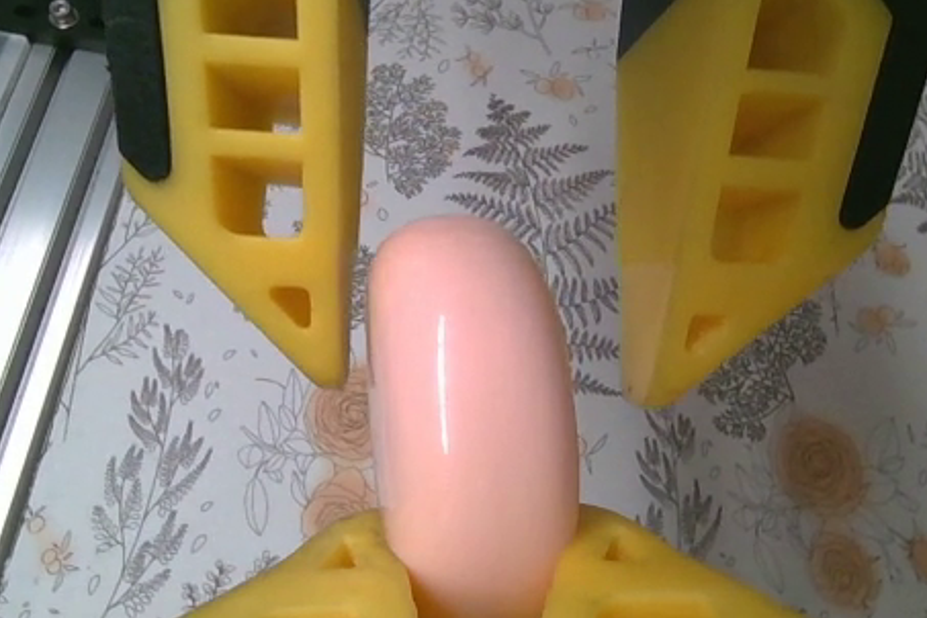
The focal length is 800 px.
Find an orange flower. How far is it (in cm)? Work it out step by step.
Location: (819, 463)
Edges: (821, 420), (821, 512)
Size in pixels = 512 - 420 = 92 px
Physical size ≈ 3.9 cm
Distance from the camera = focal length · physical size / size in pixels = 800 · 3.9 / 92 = 33.9 cm
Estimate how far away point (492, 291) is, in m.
0.084
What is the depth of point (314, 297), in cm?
9.9
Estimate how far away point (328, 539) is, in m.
0.084
